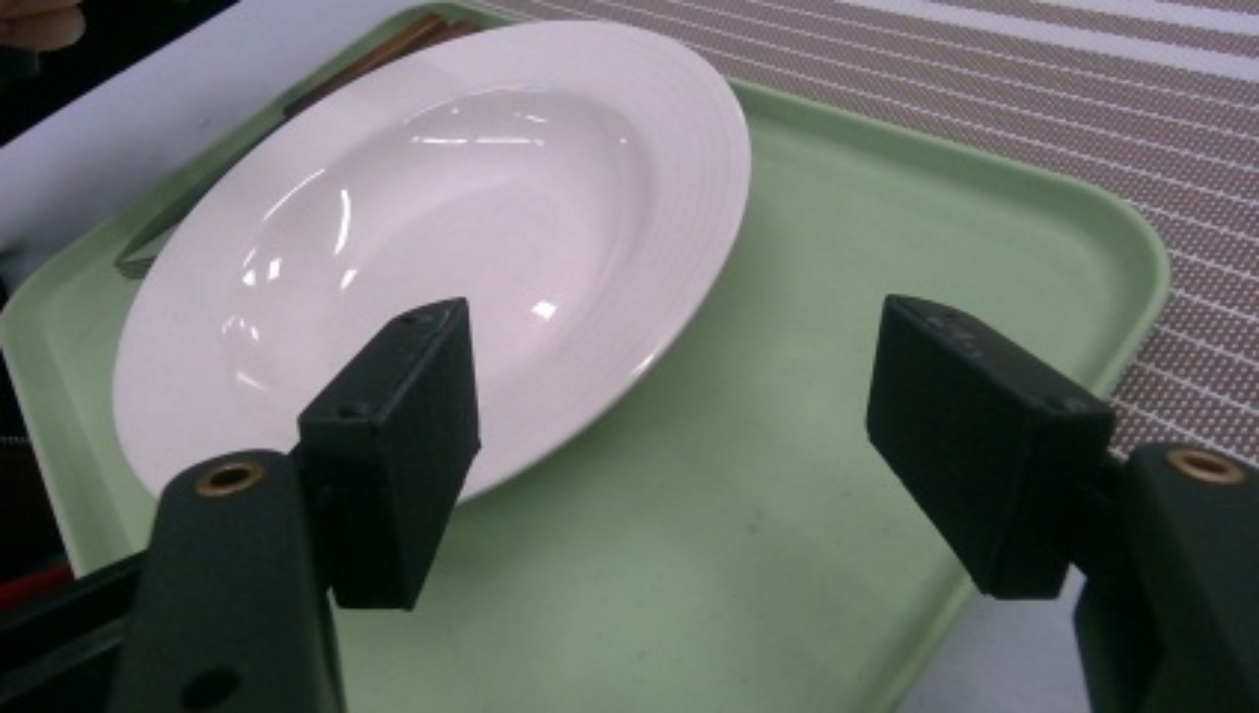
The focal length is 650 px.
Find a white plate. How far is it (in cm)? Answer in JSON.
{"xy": [512, 176], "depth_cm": 25.6}
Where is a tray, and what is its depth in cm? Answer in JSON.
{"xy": [711, 568], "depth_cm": 15.3}
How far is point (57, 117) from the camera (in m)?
0.437
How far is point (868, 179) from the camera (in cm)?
21.0
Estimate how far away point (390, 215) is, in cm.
26.1
